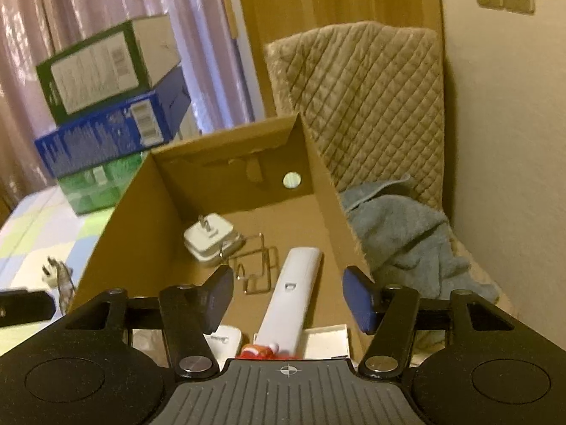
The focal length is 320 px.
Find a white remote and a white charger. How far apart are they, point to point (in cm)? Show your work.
White remote: pixel (280, 330), depth ≈ 27.4 cm
White charger: pixel (212, 236), depth ≈ 38.8 cm
Gap across the image ≈ 11.4 cm
Depth gap = 38.8 − 27.4 = 11.4 cm
Straight-line distance = √(gap across the image² + depth gap²) = √(11.4² + 11.4²) = 16.1 cm
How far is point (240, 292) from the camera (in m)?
0.344
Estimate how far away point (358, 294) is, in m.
0.107
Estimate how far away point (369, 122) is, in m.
0.703
